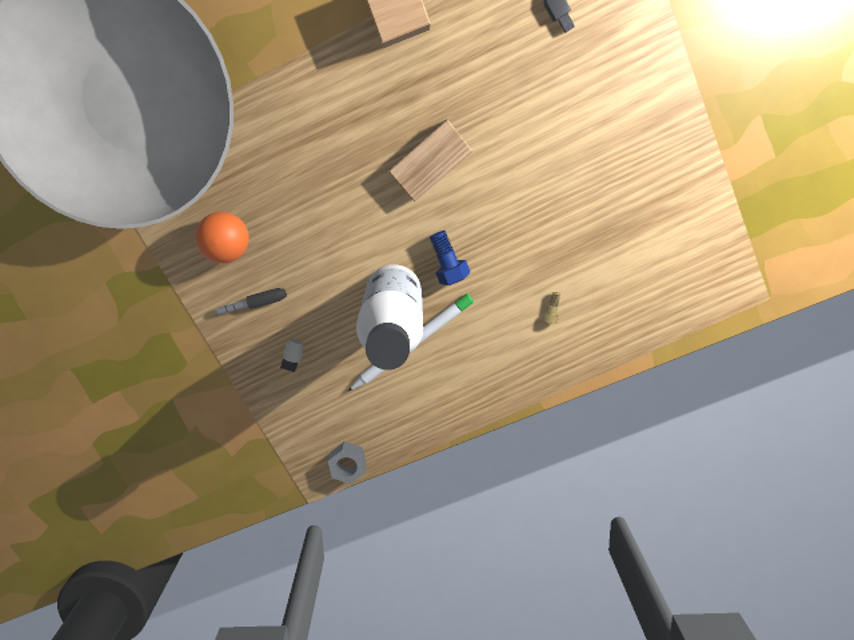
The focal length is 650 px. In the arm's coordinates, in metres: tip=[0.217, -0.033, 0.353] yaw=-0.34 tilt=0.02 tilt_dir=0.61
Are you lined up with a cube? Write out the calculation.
Cube: at (398, 19)
Where the gripper would land: (430, 250)
Gap right in the image ≈ -0.019 m
Gap up in the image ≈ 0.182 m
Image right, in the arm's axes = (cos(yaw), sin(yaw)) = (cos(-0.34), sin(-0.34)) = (0.943, -0.333)
Image up, in the arm's axes = (-sin(yaw), cos(yaw)) = (0.333, 0.943)
Move = gap right * image right + gap up * image up = -0.019 * (0.943, -0.333) + 0.182 * (0.333, 0.943) = (0.043, 0.178) m
Goal = tip + move = (0.217, -0.033) + (0.043, 0.178) = (0.260, 0.145) m
Distance to move = sqrt(0.043^2 + 0.178^2) = 0.183 m
Lined up (within 0.02 m)? 0.183 >= 0.02, so no
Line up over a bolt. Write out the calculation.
Bolt: at (449, 260)
Where the gripper would land: (430, 250)
Gap right in the image ≈ 0.016 m
Gap up in the image ≈ -0.005 m
Image right, in the arm's axes = (cos(yaw), sin(yaw)) = (cos(-0.34), sin(-0.34)) = (0.943, -0.333)
Image up, in the arm's axes = (-sin(yaw), cos(yaw)) = (0.333, 0.943)
Move = gap right * image right + gap up * image up = 0.016 * (0.943, -0.333) + (-0.005) * (0.333, 0.943) = (0.013, -0.010) m
Goal = tip + move = (0.217, -0.033) + (0.013, -0.010) = (0.230, -0.043) m
Distance to move = sqrt(0.013^2 + (-0.010)^2) = 0.016 m
Lined up before moving (within 0.02 m)? 0.016 < 0.02, so yes
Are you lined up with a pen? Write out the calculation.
Pen: at (427, 332)
Where the gripper would land: (430, 250)
Gap right in the image ≈ -0.004 m
Gap up in the image ≈ -0.073 m
Image right, in the arm's axes = (cos(yaw), sin(yaw)) = (cos(-0.34), sin(-0.34)) = (0.943, -0.333)
Image up, in the arm's axes = (-sin(yaw), cos(yaw)) = (0.333, 0.943)
Move = gap right * image right + gap up * image up = -0.004 * (0.943, -0.333) + (-0.073) * (0.333, 0.943) = (-0.028, -0.068) m
Goal = tip + move = (0.217, -0.033) + (-0.028, -0.068) = (0.189, -0.101) m
Distance to move = sqrt((-0.028)^2 + (-0.068)^2) = 0.074 m
Lined up (within 0.02 m)? 0.074 >= 0.02, so no
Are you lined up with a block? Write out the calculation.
Block: at (430, 160)
Where the gripper would land: (430, 250)
Gap right in the image ≈ 0.002 m
Gap up in the image ≈ 0.078 m
Image right, in the arm's axes = (cos(yaw), sin(yaw)) = (cos(-0.34), sin(-0.34)) = (0.943, -0.333)
Image up, in the arm's axes = (-sin(yaw), cos(yaw)) = (0.333, 0.943)
Move = gap right * image right + gap up * image up = 0.002 * (0.943, -0.333) + 0.078 * (0.333, 0.943) = (0.028, 0.073) m
Goal = tip + move = (0.217, -0.033) + (0.028, 0.073) = (0.245, 0.040) m
Distance to move = sqrt(0.028^2 + 0.073^2) = 0.078 m
Lined up (within 0.02 m)? 0.078 >= 0.02, so no
